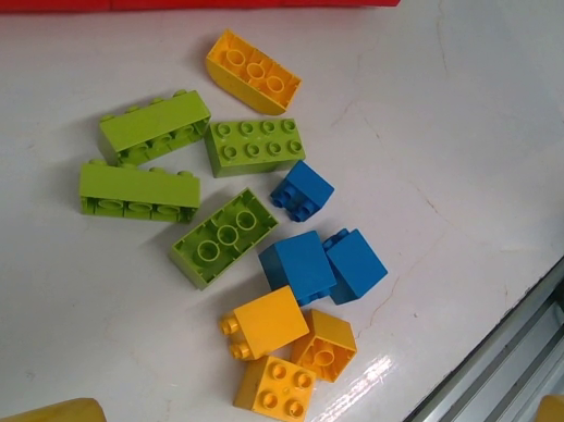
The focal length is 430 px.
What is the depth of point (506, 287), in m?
0.387
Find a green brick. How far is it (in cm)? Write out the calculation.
Location: (152, 195)
Endpoints: (79, 185), (199, 198)
Size in pixels = sqrt((199 - 79)**2 + (198 - 185)**2) = 121 px
Real size ~ 6.3 cm
Distance from the camera = focal length * real size / size in pixels = 430 * 6.3 / 121 = 22.4 cm
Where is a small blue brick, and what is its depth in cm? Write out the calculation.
Location: (303, 193)
Endpoints: (287, 211), (318, 174)
Size in pixels = sqrt((318 - 287)**2 + (211 - 174)**2) = 48 px
Real size ~ 3.3 cm
Distance from the camera = focal length * real size / size in pixels = 430 * 3.3 / 48 = 29.6 cm
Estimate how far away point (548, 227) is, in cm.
43.3
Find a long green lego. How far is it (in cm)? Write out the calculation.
Location: (232, 231)
Endpoints: (183, 271), (262, 205)
Size in pixels = sqrt((262 - 183)**2 + (271 - 205)**2) = 103 px
Real size ~ 6.6 cm
Distance from the camera = focal length * real size / size in pixels = 430 * 6.6 / 103 = 27.6 cm
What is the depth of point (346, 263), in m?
0.283
